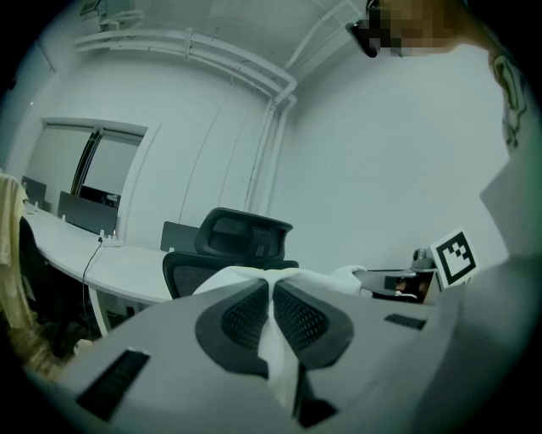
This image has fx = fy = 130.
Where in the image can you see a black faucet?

I don't see the black faucet anywhere in the frame.

